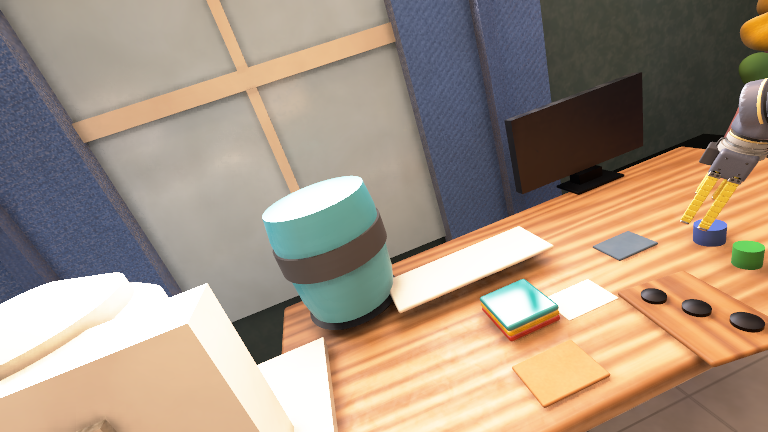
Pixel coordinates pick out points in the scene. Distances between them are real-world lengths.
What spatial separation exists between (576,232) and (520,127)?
40.4cm

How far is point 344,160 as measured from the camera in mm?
1465

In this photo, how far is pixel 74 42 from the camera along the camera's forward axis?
1133 mm

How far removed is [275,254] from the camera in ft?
2.942

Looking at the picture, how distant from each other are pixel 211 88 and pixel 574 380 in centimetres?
139.5

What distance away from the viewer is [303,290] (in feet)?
2.925

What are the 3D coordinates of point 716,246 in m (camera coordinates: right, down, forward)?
(0.801, 0.073, 0.824)

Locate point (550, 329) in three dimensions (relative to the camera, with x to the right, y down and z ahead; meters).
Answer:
(0.367, 0.250, 0.753)

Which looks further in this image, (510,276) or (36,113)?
(36,113)

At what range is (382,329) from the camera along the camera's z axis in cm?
91.8

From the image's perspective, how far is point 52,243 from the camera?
1.230 meters

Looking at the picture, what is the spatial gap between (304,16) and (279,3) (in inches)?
3.67

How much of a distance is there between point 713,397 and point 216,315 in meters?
1.650

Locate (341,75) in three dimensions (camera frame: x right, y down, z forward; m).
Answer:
(-0.169, -0.558, 1.358)

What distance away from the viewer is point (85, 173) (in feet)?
3.894

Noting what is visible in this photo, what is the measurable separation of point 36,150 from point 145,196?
0.330 m

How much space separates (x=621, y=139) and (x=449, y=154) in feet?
2.132

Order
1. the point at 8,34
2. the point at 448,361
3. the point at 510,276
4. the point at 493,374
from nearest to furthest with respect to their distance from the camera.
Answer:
the point at 493,374, the point at 448,361, the point at 510,276, the point at 8,34

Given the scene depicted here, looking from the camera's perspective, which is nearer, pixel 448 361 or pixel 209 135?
pixel 448 361

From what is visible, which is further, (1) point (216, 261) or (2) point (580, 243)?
(1) point (216, 261)

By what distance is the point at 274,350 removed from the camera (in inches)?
67.63

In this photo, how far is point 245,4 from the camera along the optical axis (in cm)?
121.1

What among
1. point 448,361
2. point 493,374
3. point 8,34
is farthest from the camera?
point 8,34
